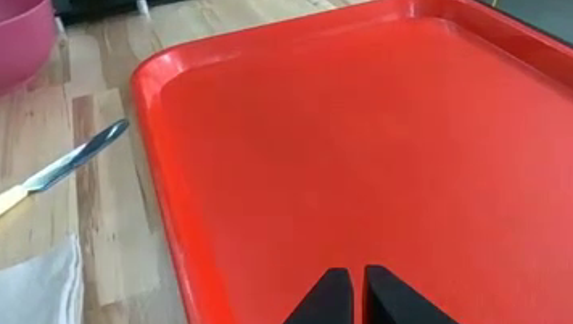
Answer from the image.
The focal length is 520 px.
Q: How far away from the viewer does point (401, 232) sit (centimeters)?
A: Close to 31.0cm.
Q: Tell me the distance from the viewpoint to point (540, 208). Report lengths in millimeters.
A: About 314mm.
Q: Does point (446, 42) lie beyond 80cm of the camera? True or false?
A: false
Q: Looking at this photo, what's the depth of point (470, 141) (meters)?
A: Close to 0.380m.
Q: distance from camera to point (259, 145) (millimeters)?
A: Depth: 401mm.
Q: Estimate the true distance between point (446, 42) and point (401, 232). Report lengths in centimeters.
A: Around 28.1cm, point to point.
